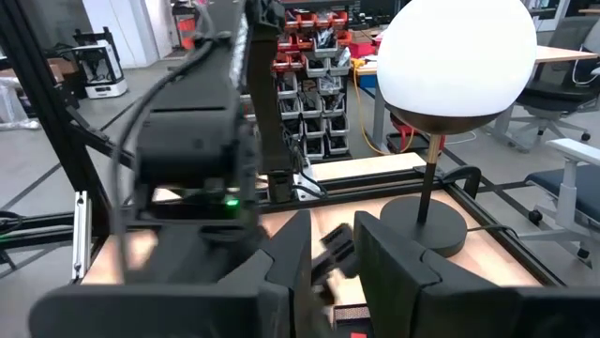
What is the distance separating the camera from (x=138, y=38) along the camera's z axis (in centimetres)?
502.1

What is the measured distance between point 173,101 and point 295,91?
1.964 m

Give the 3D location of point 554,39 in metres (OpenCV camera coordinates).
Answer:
(2.184, -1.125, 2.566)

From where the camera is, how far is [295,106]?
7.087 ft

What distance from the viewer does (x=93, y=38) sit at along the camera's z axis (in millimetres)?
4530

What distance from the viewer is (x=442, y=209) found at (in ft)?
1.847

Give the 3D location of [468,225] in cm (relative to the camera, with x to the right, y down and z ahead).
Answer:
(30.8, 10.2, 55.2)

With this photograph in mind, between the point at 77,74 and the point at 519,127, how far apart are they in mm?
5725

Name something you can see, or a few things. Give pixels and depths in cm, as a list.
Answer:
- lamp (457, 56): 35.2 cm

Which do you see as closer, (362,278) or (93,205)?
(362,278)

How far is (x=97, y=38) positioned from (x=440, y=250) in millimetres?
5694

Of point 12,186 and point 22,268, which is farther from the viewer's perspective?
point 12,186

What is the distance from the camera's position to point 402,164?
2.488ft

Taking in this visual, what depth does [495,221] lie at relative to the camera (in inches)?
21.14

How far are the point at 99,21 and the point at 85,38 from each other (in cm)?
43.6

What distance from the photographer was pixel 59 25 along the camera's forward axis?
4.596 meters

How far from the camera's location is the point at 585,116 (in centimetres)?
283.3

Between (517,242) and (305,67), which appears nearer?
(517,242)
